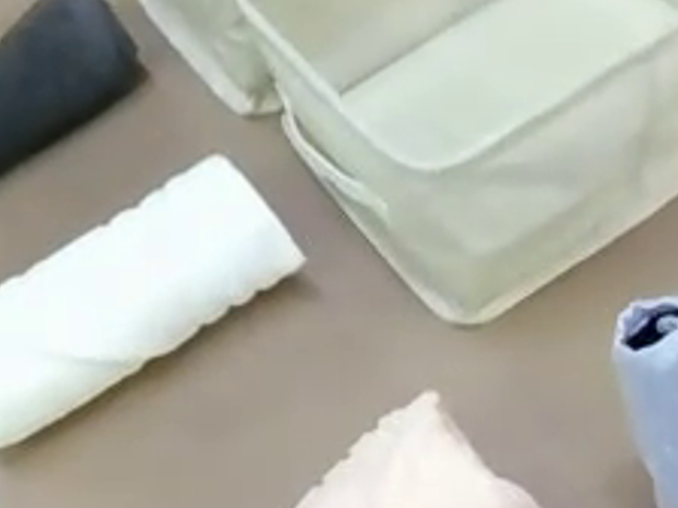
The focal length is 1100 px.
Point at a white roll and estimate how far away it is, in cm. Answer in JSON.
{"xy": [110, 303], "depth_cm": 61.7}
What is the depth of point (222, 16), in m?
0.70
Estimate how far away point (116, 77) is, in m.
0.79
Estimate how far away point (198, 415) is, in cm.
63.8
